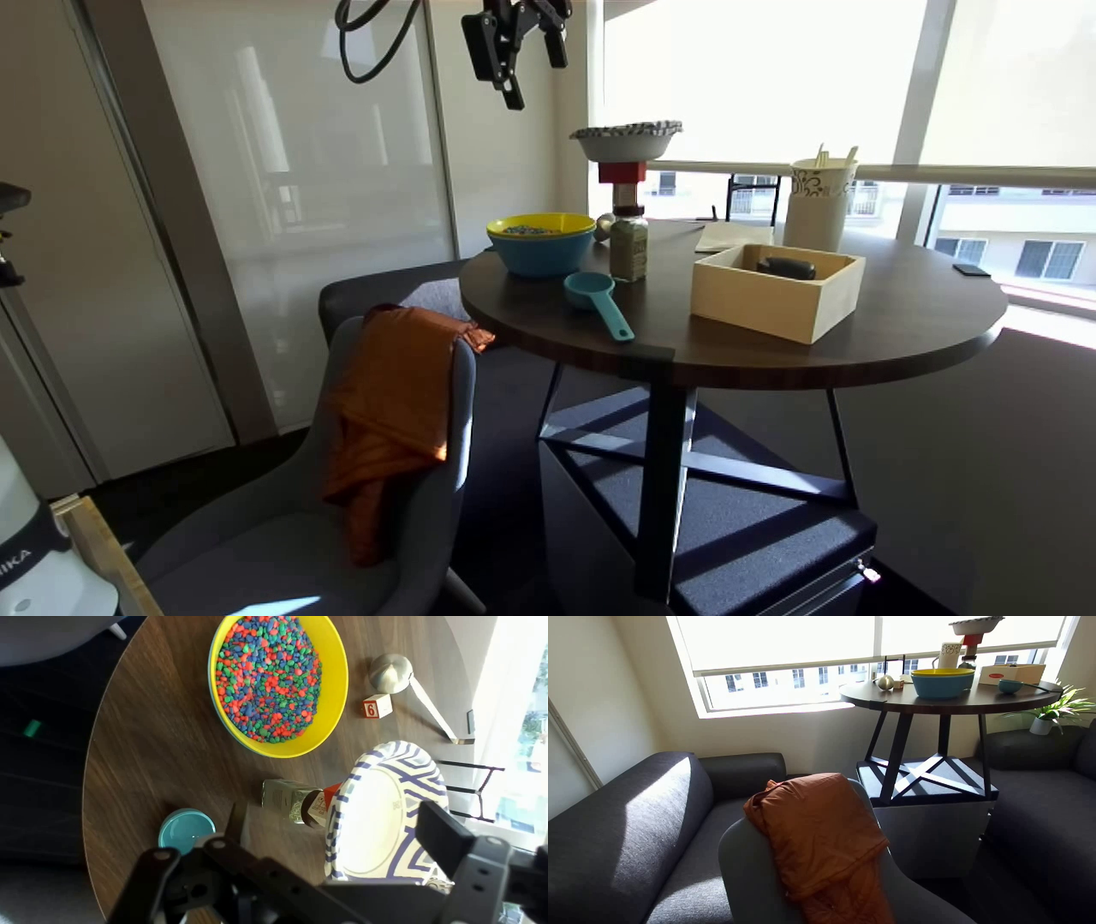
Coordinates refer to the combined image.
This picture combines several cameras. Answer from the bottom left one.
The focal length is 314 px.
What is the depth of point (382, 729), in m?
0.526
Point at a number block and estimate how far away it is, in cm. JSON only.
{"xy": [378, 706], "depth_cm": 46.7}
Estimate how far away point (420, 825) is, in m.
0.157
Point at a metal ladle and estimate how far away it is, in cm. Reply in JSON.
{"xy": [390, 673], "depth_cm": 45.2}
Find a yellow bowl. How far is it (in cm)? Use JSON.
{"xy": [334, 680], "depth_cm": 37.7}
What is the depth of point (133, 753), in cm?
33.6
